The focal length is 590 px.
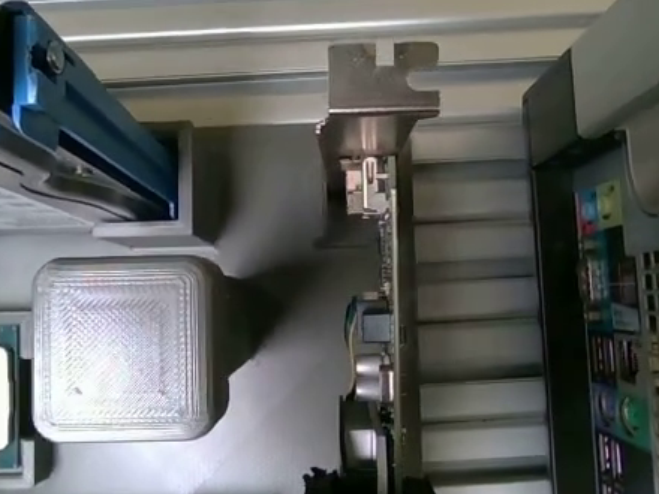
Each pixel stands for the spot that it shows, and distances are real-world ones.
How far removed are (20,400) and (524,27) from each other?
247 millimetres

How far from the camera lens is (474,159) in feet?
0.79

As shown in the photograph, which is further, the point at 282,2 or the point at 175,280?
the point at 282,2

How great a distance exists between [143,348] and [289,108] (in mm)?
169

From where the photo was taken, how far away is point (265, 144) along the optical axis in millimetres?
236

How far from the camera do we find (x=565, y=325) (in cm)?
21.8

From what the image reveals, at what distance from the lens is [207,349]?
3.51 inches

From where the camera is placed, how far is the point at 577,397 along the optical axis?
216 mm

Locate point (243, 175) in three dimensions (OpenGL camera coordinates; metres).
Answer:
(-0.034, 0.028, -0.234)

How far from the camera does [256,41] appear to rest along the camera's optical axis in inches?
9.60

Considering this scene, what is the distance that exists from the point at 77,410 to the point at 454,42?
21.1 cm

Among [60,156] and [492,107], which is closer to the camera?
[60,156]

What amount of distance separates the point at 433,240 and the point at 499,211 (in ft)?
0.09

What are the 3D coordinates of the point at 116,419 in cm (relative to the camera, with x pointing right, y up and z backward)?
(-3.2, -2.6, -8.8)

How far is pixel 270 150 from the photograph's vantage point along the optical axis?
236 mm

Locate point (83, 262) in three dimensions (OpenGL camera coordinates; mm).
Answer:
(-38, -2, -91)

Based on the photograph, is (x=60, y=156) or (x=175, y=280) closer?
(x=175, y=280)

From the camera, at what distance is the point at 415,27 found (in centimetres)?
24.5

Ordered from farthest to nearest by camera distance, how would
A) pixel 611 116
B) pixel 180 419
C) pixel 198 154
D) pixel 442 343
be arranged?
pixel 442 343, pixel 198 154, pixel 611 116, pixel 180 419

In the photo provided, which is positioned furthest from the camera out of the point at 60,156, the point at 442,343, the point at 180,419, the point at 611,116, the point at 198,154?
the point at 442,343

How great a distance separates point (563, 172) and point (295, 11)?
4.91 inches

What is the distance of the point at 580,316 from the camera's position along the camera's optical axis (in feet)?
0.71

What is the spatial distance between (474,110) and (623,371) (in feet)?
0.38
